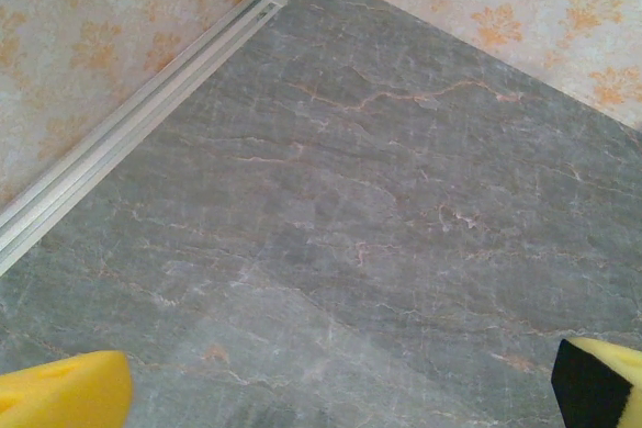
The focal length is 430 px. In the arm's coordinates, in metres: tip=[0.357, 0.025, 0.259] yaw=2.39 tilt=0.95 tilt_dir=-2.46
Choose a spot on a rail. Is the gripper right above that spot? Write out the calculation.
Rail: at (132, 124)
Spot straight below the gripper: (284, 407)
Offset right in the picture ~ -0.158 m
Offset up in the picture ~ 0.247 m
Picture right, in the arm's axes = (cos(yaw), sin(yaw)) = (cos(2.39), sin(2.39)) = (-0.731, 0.683)
Picture up, in the arm's axes = (-sin(yaw), cos(yaw)) = (-0.683, -0.731)
Move = offset right * picture right + offset up * picture up = -0.158 * (-0.731, 0.683) + 0.247 * (-0.683, -0.731) = (-0.053, -0.288) m
Target = tip + move = (0.357, 0.025) + (-0.053, -0.288) = (0.304, -0.263) m
Distance to move = sqrt((-0.053)**2 + (-0.288)**2) = 0.293 m
Lined up (within 0.02 m)? 0.293 >= 0.02, so no
